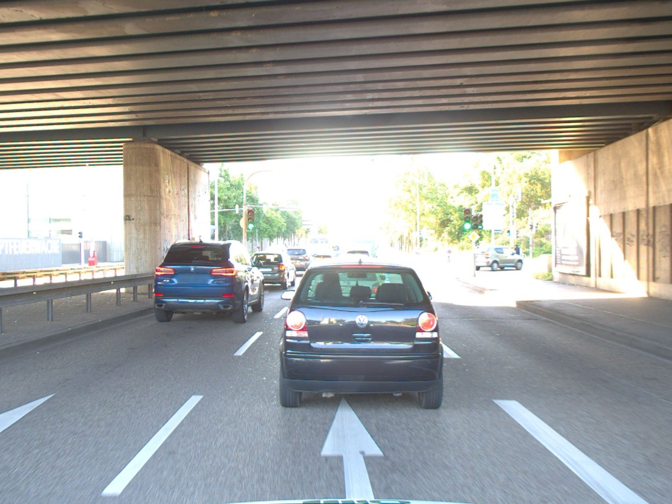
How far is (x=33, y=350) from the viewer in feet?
33.9

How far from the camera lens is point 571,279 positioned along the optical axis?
87.5ft

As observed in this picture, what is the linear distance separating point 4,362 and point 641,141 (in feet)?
58.4

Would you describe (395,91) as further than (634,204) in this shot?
No

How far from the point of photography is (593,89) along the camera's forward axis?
16.7m

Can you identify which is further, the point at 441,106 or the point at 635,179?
the point at 635,179

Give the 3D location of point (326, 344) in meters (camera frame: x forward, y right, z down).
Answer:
(6.14, -0.08, 0.80)

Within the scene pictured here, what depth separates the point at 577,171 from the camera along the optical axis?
25792mm

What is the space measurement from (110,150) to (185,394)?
2098 cm

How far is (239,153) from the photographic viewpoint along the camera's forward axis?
90.2 feet

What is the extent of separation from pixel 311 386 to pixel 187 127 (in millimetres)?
17998

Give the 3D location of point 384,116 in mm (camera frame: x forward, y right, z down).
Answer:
(21448, 1538, -4070)

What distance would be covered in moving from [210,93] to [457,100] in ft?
20.7

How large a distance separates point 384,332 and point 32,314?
439 inches

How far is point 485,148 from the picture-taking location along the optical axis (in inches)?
1048

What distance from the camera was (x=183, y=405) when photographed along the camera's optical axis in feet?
22.3

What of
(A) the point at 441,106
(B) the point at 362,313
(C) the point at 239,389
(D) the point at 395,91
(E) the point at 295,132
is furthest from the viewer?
(E) the point at 295,132

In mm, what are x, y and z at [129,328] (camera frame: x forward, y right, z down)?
(13401, -4113, 1455)

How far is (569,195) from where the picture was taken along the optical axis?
967 inches

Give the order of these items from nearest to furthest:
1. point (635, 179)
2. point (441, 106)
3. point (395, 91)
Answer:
point (395, 91)
point (441, 106)
point (635, 179)

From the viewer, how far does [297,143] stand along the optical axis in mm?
24863

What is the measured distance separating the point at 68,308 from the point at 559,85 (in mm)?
12769

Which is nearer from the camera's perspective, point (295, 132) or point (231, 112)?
point (231, 112)
